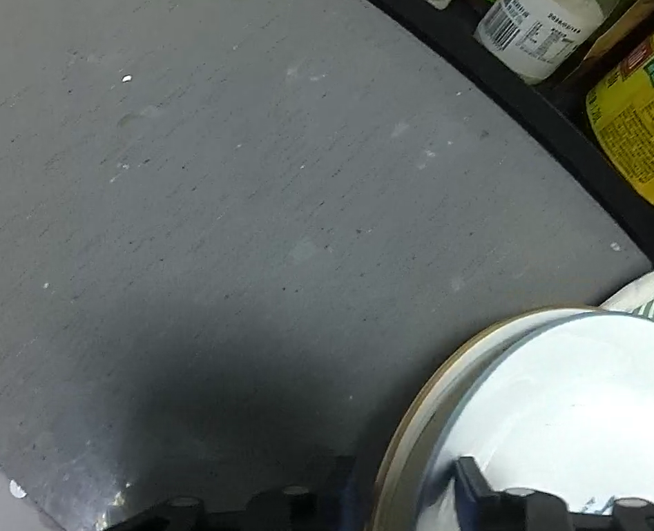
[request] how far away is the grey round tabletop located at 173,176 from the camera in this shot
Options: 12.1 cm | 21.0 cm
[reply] 21.0 cm
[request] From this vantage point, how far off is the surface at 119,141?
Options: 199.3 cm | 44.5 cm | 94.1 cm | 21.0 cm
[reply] 21.0 cm
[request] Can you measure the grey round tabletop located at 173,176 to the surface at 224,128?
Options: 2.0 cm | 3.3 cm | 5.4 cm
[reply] 3.3 cm
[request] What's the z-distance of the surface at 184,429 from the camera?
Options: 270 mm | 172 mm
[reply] 172 mm
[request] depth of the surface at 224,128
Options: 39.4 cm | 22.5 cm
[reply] 22.5 cm
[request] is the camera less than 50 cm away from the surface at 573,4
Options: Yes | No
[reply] Yes
